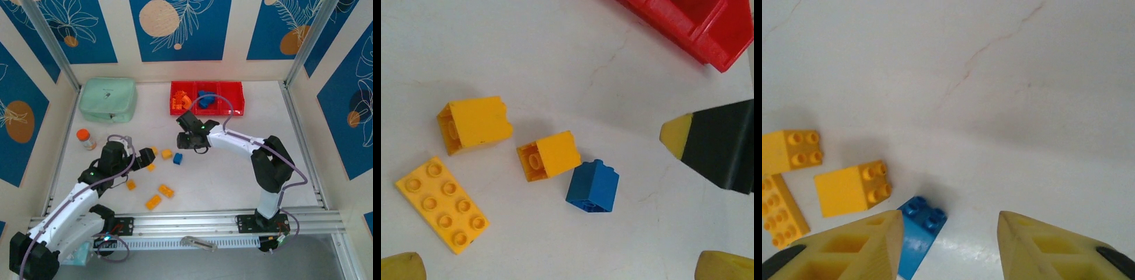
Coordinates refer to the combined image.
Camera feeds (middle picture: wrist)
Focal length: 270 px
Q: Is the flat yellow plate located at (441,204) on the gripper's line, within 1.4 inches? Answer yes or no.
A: no
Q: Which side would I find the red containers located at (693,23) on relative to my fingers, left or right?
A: right
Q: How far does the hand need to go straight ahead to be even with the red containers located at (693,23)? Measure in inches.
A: 14.8 inches
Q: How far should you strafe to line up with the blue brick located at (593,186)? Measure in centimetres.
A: right by 3.1 centimetres
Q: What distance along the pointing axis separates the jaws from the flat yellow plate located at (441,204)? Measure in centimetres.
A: 8.4 centimetres
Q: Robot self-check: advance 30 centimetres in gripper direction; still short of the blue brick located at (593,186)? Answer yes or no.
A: no
